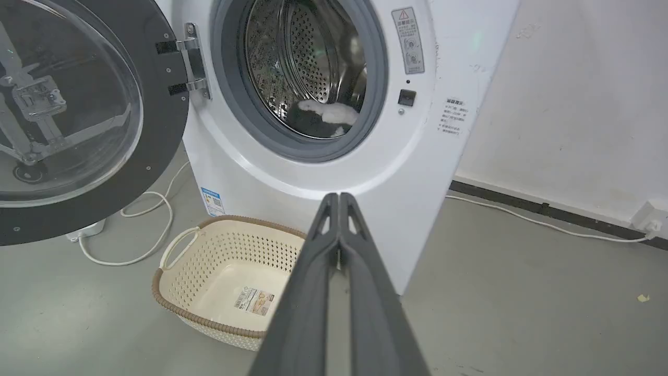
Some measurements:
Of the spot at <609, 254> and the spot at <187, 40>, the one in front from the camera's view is the spot at <187, 40>.
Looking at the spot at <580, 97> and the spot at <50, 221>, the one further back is the spot at <580, 97>.
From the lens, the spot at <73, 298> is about 59.2 cm away.
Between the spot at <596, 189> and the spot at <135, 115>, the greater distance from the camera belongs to the spot at <596, 189>.
